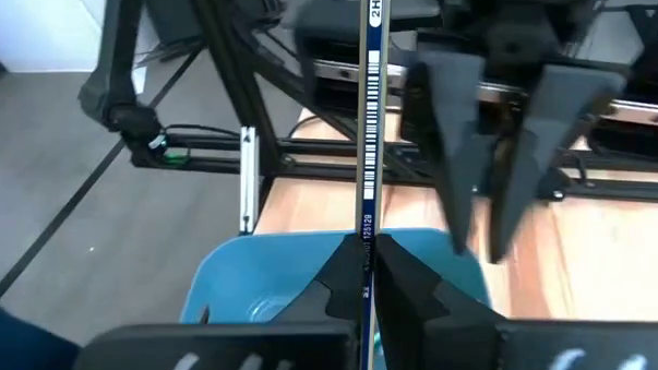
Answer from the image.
> I need to know if the surface at (31,128) is closer than 1.1 meters to the camera. (yes/no)
no
> How far does the camera sit from the surface at (446,368)? Answer in m. Use a full sentence.
Along the camera's viewing axis, the surface at (446,368) is 0.050 meters out.
> The surface at (421,130) — depth? Answer in m. Use a full sentence.
Relative to the camera, the surface at (421,130) sits at a depth of 0.162 meters.
> Please tell me the depth of the surface at (523,338) as seen from the camera. Answer in m. Use a full sentence.
The z-distance from the camera to the surface at (523,338) is 0.034 meters.
> Find the real distance, not the image one, between the surface at (523,338) and the surface at (90,168). Answer in m. Use a full sentence.
distance from the surface at (523,338) to the surface at (90,168) is roughly 2.538 meters
